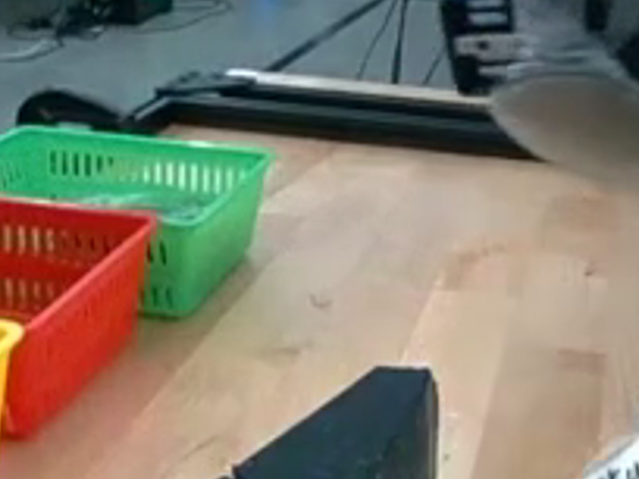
> Depth estimate for the point at (145, 10), please.
Depth: 481.8 cm.
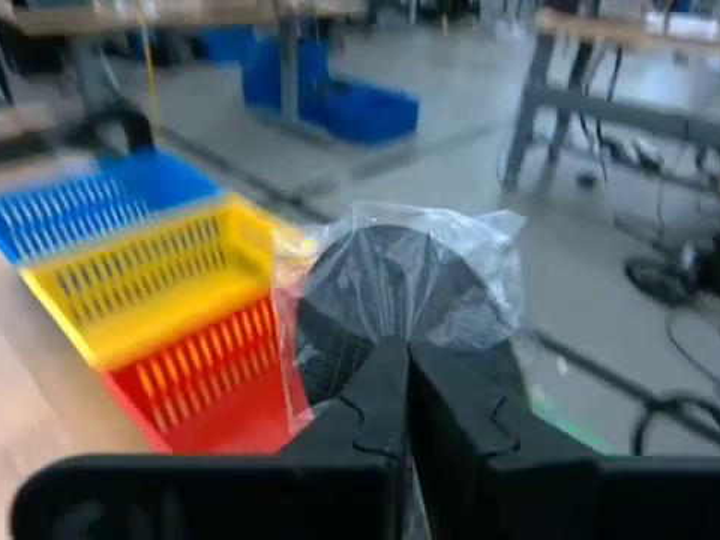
> Depth estimate for the point at (209, 264), please.
Depth: 37.5 cm.
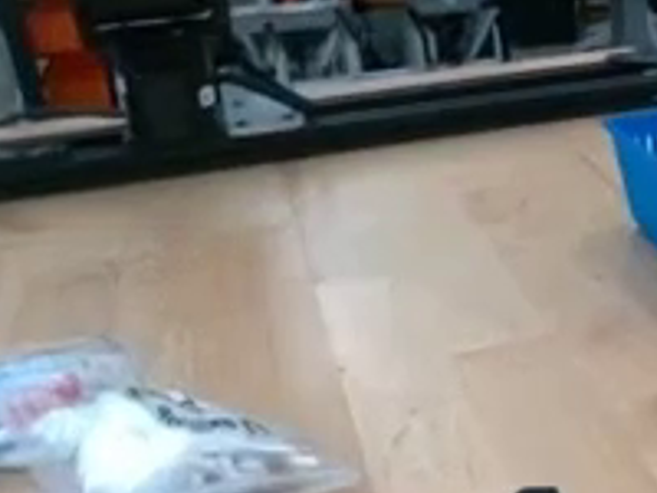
> Depth estimate for the point at (80, 119), please.
Depth: 78.9 cm.
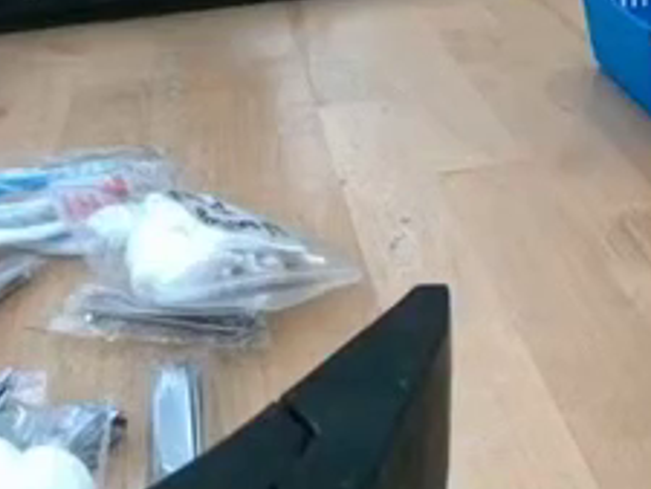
> Depth estimate for the point at (82, 102), please.
Depth: 57.5 cm.
